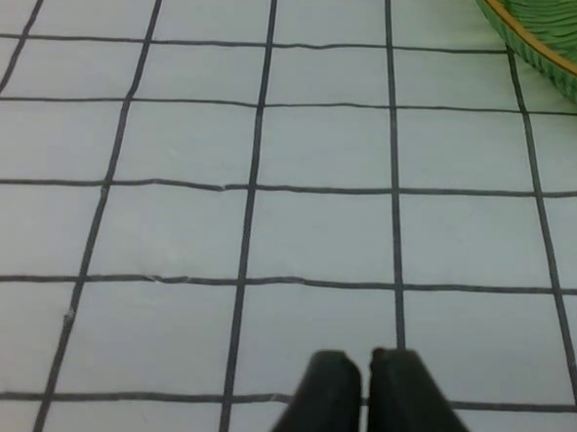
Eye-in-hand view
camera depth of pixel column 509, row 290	26 centimetres
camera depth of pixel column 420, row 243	27 centimetres
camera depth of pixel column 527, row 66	33 centimetres
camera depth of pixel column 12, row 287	26 centimetres
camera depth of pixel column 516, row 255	27 centimetres
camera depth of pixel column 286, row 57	33 centimetres
